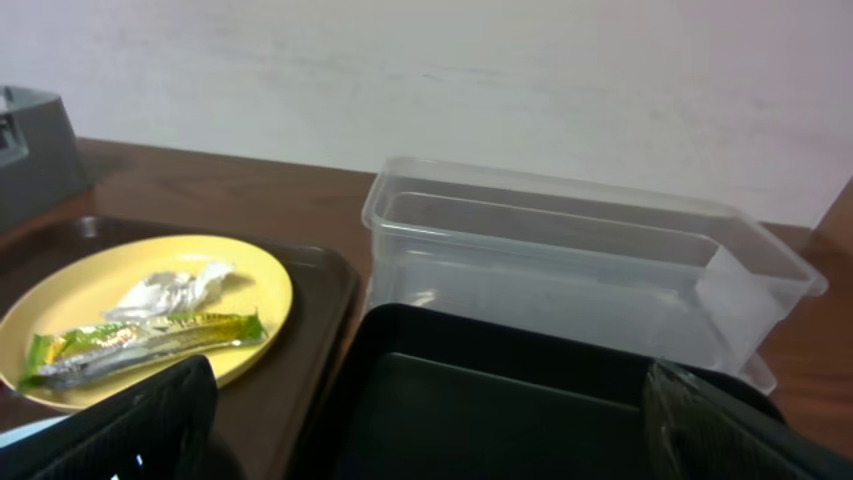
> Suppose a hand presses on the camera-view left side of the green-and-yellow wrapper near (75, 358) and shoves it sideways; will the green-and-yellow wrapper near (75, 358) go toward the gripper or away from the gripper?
toward the gripper
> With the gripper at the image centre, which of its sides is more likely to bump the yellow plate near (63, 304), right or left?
left
